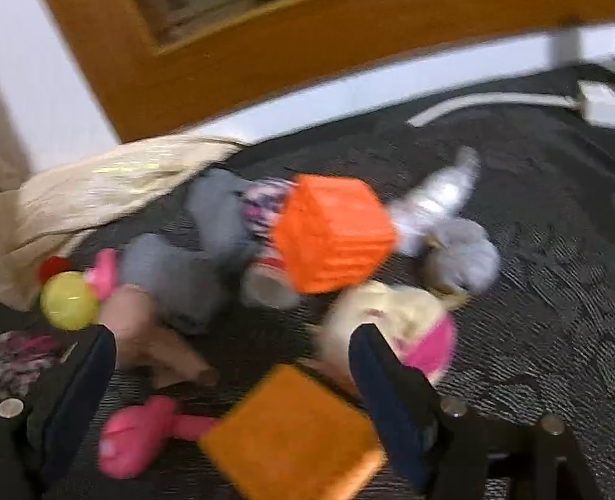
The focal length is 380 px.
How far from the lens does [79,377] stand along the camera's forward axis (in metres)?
0.077

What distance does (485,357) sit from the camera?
0.633ft

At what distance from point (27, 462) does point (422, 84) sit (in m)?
0.517

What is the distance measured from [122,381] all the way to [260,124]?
1.186 ft

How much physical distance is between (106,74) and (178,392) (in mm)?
407

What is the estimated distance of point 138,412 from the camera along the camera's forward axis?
0.642ft

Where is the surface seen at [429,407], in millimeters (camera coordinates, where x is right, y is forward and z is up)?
(29, 80, -36)

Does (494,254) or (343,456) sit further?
(494,254)

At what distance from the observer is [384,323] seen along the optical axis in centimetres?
17.8

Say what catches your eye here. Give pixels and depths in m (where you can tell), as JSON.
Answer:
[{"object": "flat orange block", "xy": [292, 448], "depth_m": 0.137}, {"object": "orange cube", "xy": [329, 234], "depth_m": 0.210}, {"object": "pink ring toy", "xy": [137, 436]}]

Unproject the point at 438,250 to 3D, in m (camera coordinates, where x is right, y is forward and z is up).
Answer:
(0.081, 0.228, -0.001)

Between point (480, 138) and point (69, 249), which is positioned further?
point (69, 249)

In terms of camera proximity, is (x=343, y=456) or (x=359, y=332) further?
(x=343, y=456)

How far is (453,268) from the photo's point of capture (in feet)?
0.683

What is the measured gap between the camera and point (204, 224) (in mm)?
305

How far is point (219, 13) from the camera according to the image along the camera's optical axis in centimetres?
41.8

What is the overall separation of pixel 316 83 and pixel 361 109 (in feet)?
0.221

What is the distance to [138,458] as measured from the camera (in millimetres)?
176
